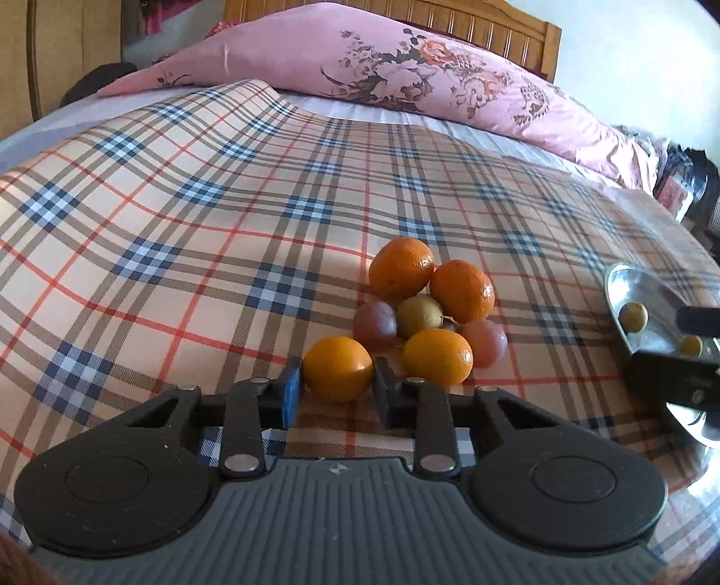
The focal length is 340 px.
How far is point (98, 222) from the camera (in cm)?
19.8
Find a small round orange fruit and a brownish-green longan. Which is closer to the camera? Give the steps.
Small round orange fruit: pixel (338, 374), depth ≈ 13.6 cm
Brownish-green longan: pixel (419, 316), depth ≈ 18.0 cm
Compare the depths: 13.6 < 18.0
Closer to the camera: small round orange fruit
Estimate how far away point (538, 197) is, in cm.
36.9
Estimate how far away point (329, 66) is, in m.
0.609
